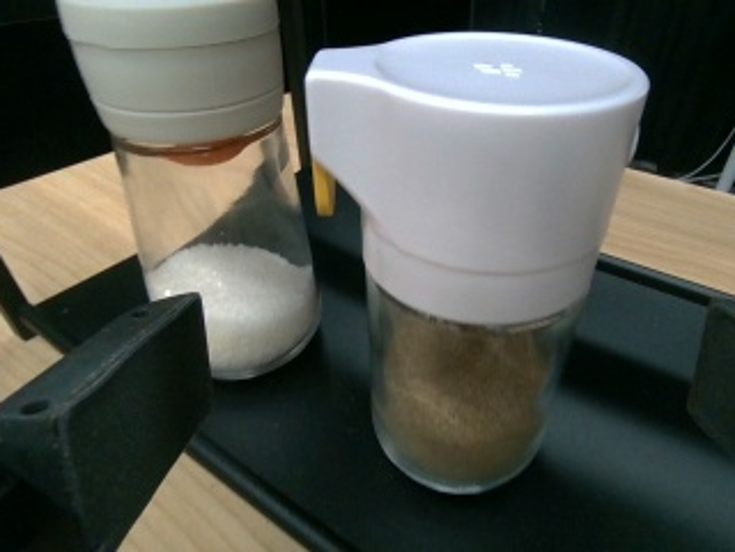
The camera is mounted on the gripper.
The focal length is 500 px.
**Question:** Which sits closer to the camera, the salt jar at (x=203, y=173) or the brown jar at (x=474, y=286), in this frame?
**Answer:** the brown jar

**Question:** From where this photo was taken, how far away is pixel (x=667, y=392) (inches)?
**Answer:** about 7.4 inches

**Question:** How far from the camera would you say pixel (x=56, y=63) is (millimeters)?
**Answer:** about 905 millimeters

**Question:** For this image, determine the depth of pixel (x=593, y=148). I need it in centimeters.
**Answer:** about 8.7 centimeters

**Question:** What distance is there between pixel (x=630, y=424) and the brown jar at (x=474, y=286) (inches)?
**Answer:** about 4.7 inches

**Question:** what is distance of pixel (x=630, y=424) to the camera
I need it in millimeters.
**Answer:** about 177 millimeters

